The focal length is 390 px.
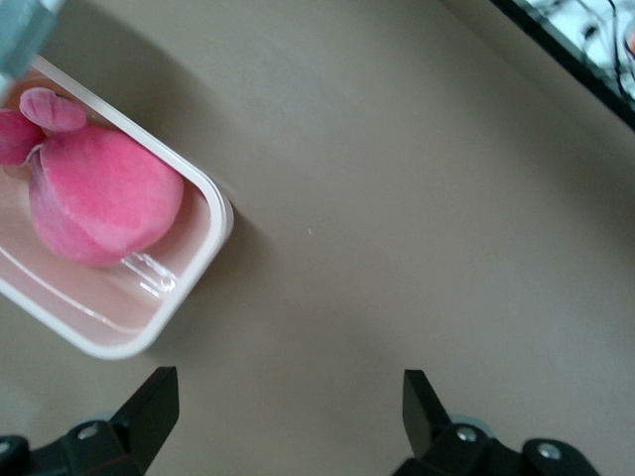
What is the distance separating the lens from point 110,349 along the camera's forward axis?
0.410 meters

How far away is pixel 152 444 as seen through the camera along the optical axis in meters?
0.128

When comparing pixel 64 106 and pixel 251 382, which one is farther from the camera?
pixel 251 382

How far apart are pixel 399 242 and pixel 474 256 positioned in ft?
0.349

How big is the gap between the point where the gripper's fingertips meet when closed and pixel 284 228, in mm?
389

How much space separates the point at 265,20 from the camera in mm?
527

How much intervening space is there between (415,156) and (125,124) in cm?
36.1

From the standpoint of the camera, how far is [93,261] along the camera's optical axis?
1.490ft

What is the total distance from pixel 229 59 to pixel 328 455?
1.928 ft

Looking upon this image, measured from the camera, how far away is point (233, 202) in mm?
544

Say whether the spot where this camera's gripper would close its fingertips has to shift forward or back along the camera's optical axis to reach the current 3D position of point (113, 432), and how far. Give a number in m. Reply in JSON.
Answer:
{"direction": "back", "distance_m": 0.053}

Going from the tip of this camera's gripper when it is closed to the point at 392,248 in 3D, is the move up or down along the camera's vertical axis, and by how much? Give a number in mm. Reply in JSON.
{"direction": "up", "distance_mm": 47}

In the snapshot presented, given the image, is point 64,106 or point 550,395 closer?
point 64,106

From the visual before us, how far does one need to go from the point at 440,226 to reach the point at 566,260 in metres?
0.180

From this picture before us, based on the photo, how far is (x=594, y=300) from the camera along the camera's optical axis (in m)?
0.529

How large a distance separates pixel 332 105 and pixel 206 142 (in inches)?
7.25

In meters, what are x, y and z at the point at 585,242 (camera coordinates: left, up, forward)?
(-0.367, -0.004, 0.525)

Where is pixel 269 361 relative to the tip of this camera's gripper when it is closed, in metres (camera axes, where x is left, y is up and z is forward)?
(0.063, -0.117, 0.393)

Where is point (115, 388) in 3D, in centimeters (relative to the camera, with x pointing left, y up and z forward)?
(30.7, -22.3, 57.1)

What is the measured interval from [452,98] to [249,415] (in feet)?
1.758

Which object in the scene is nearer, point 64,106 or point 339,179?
point 64,106

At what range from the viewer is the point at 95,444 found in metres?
0.100

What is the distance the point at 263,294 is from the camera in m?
0.551

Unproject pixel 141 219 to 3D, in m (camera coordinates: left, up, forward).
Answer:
(0.207, 0.023, 0.444)

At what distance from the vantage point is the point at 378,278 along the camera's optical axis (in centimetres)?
54.2
